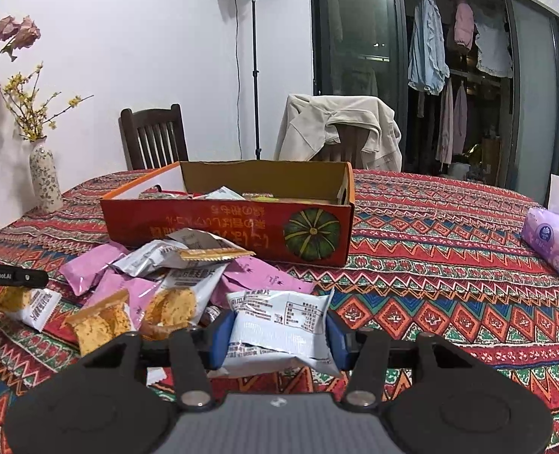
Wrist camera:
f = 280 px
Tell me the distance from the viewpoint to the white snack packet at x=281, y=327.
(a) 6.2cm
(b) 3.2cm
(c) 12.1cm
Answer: c
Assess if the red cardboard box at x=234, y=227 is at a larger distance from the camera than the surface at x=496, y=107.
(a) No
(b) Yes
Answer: a
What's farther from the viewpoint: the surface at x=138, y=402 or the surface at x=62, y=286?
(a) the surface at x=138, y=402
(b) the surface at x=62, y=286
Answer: b
